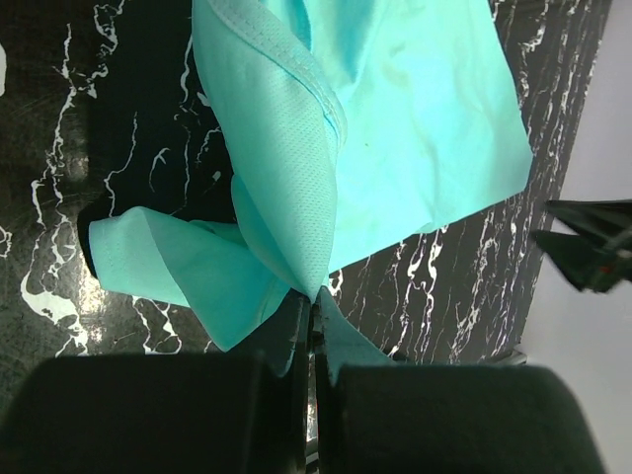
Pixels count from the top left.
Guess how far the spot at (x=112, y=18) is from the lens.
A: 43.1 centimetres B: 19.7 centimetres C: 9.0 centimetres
B
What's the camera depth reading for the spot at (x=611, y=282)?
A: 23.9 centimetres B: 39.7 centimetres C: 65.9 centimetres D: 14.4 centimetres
B
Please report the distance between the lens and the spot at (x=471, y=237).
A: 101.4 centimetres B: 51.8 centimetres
B
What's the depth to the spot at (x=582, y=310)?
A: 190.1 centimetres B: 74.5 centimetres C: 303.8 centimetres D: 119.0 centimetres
B
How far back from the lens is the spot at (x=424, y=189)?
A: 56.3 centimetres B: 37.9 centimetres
B
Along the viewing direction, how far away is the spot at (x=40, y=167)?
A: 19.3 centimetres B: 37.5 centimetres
A
